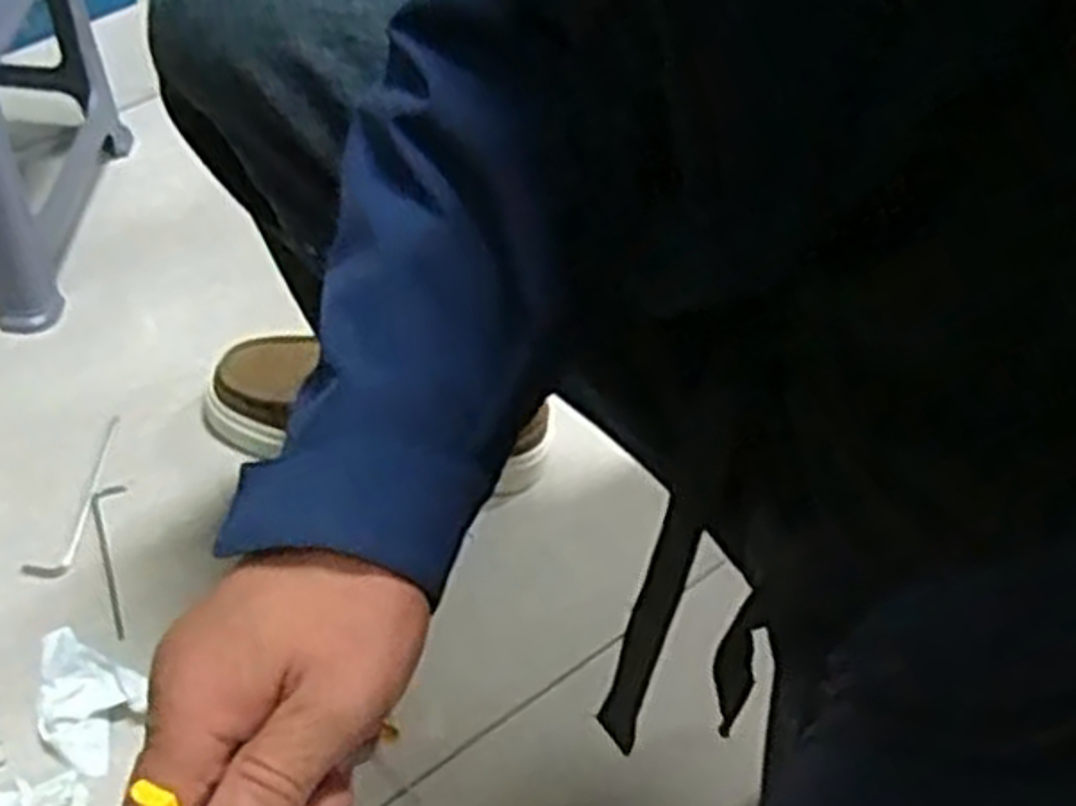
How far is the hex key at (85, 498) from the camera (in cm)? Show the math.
Endpoints: (120, 421), (26, 576)
Actual size ≈ 14.4 cm
Size in the image = √((120 - 26)² + (576 - 421)²) = 181 px
Focal length ≈ 1200 px
Distance = focal length × actual size / size in the image = 1200 × 14.4 / 181 = 95.5 cm
